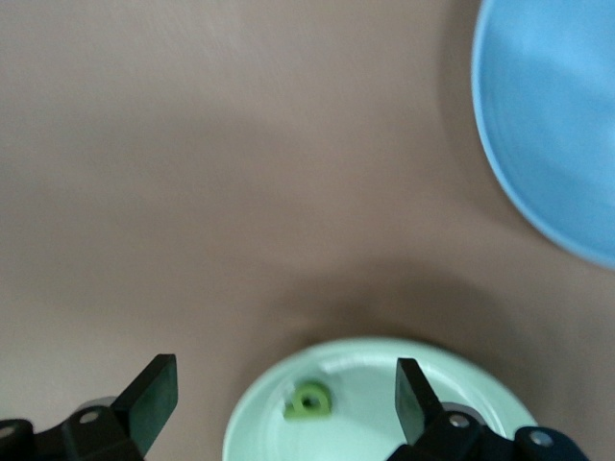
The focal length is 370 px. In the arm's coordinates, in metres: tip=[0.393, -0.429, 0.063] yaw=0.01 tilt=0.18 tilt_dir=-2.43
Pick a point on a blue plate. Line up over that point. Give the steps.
Blue plate: at (543, 55)
Going straight down, the gripper lands at: (309, 310)
Offset right in the picture ≈ 0.119 m
Offset up in the picture ≈ 0.141 m
Picture right, in the arm's axes = (cos(yaw), sin(yaw)) = (cos(0.01), sin(0.01)) = (1.000, 0.010)
Picture up, in the arm's axes = (-sin(yaw), cos(yaw)) = (-0.010, 1.000)
Move = offset right · picture right + offset up · picture up = 0.119 · (1.000, 0.010) + 0.141 · (-0.010, 1.000) = (0.118, 0.142) m
Target = tip + move = (0.393, -0.429) + (0.118, 0.142) = (0.511, -0.287) m
Length of the move = √(0.118² + 0.142²) = 0.185 m
Lined up to begin with (within 0.02 m)? 0.185 ≥ 0.02, so no
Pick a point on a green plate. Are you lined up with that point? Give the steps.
Green plate: at (361, 431)
Going straight down, the gripper lands at: (309, 310)
Offset right in the picture ≈ 0.032 m
Offset up in the picture ≈ -0.081 m
Picture right, in the arm's axes = (cos(yaw), sin(yaw)) = (cos(0.01), sin(0.01)) = (1.000, 0.010)
Picture up, in the arm's axes = (-sin(yaw), cos(yaw)) = (-0.010, 1.000)
Move = offset right · picture right + offset up · picture up = 0.032 · (1.000, 0.010) + (-0.081) · (-0.010, 1.000) = (0.033, -0.081) m
Target = tip + move = (0.393, -0.429) + (0.033, -0.081) = (0.426, -0.510) m
Length of the move = √(0.033² + (-0.081)²) = 0.087 m
Lined up (within 0.02 m)? 0.087 ≥ 0.02, so no
